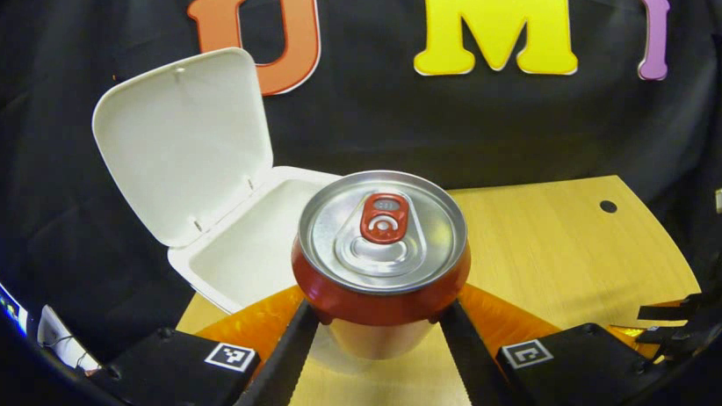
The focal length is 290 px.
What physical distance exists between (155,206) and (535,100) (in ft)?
2.060

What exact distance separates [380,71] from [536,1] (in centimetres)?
34.4

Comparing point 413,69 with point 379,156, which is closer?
point 413,69

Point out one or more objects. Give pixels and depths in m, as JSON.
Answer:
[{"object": "red aluminium pop can", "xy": [382, 257], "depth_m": 0.097}]

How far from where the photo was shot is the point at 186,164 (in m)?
0.247

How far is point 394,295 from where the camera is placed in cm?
9.3

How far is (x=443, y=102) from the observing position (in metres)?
0.472

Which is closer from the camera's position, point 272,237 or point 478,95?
point 272,237

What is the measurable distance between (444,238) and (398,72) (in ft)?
1.455

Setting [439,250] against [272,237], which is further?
[272,237]

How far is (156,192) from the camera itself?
22.3 centimetres

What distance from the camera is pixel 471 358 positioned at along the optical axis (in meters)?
0.085

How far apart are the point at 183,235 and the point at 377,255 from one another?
0.855 ft

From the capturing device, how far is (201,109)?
0.237m

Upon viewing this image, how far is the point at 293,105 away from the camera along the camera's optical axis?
0.516 m

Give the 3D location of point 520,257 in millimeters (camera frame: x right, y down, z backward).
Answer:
(309, 131, -484)

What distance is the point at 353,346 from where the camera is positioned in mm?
135

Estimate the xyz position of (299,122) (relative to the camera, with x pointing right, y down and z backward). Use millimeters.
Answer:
(-129, -182, -540)
